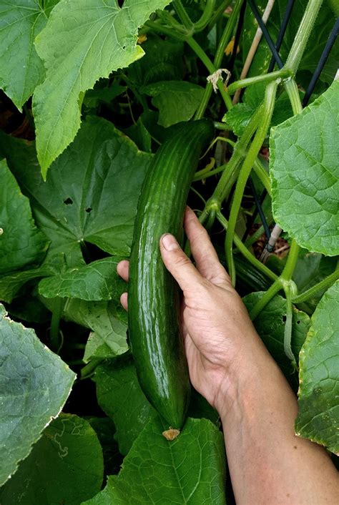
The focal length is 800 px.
What's the physical length of the cucumber at column 156, row 276? Tell me briefly.
Somewhere around 24.5 cm.

